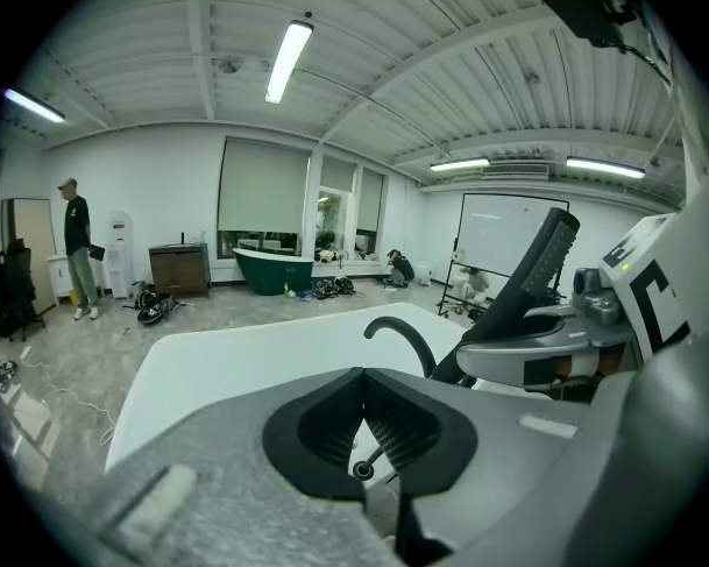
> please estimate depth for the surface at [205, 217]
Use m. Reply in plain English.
Depth: 2.21 m.
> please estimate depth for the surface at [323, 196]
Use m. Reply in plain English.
Around 3.19 m.
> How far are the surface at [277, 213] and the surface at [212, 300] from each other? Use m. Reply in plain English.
~1.79 m
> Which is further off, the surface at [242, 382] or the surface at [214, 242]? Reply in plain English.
The surface at [214, 242] is further.
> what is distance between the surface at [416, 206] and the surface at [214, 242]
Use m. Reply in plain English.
It's about 4.51 m.
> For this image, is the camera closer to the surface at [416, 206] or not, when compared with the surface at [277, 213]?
No
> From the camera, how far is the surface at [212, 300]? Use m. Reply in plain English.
The camera is 2.01 m from the surface at [212, 300].
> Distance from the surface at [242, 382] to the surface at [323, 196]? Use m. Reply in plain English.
Somewhere around 3.34 m.
